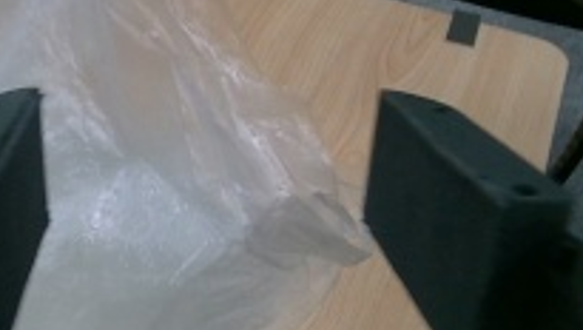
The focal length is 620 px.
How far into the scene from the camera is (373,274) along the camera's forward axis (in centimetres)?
34.0

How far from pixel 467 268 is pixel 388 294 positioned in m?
0.253

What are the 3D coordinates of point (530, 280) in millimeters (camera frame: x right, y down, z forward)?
(29, 14, 83)

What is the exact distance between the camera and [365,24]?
0.506 m

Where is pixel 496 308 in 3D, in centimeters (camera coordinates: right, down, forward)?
(2.5, 1.8, 8.4)

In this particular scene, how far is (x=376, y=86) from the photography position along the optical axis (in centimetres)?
45.2

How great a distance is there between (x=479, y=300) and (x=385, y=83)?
0.380 m

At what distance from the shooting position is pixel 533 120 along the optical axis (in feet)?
1.454

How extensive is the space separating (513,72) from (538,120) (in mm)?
51

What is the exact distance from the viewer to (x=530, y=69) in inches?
19.06

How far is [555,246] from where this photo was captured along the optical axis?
8.3cm

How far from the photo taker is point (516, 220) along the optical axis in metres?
0.080

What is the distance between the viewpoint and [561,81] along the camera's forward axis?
479mm
